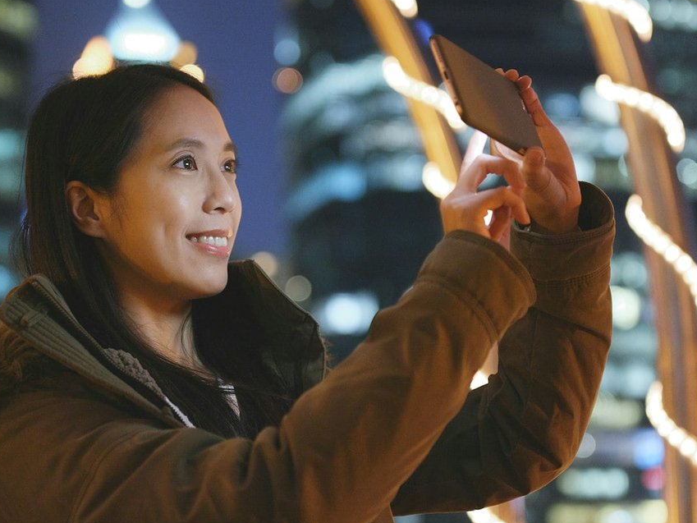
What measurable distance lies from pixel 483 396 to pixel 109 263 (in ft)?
2.05

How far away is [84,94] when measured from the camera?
6.73 ft

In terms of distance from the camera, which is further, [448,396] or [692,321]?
[692,321]

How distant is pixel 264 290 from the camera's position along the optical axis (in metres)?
2.16

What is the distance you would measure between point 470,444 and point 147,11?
5523 centimetres

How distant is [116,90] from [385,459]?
0.84m

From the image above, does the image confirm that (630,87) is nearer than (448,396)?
No

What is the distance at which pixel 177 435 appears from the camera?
60.6 inches

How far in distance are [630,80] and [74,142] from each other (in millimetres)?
2695

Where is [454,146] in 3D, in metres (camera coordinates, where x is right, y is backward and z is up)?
(0.43, -5.34, 0.46)

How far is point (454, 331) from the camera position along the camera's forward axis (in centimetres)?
149

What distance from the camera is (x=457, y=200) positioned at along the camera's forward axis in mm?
1639

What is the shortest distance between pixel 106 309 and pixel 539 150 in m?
0.70

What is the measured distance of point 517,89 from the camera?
190cm

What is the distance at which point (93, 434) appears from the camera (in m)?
1.60

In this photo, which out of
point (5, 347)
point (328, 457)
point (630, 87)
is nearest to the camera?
point (328, 457)

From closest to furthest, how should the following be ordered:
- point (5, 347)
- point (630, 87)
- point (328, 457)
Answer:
point (328, 457) → point (5, 347) → point (630, 87)

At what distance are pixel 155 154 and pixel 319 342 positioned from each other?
41cm

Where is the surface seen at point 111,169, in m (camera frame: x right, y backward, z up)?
(-0.36, -1.98, 0.14)

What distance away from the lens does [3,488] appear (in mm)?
1678

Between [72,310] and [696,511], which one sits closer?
[72,310]

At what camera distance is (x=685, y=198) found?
4.45 meters

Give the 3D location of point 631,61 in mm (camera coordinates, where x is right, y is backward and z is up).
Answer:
(930, -4353, 658)
